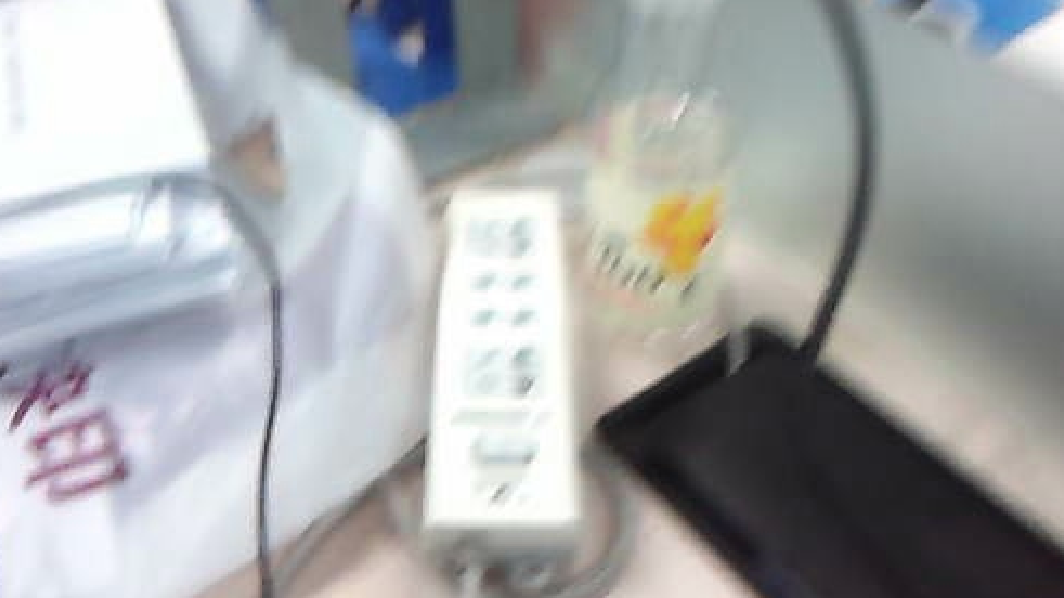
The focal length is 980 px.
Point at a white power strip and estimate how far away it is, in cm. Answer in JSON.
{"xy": [503, 492], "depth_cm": 35.2}
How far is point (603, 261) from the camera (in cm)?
42.8
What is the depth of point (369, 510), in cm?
39.6
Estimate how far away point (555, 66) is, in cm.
59.1
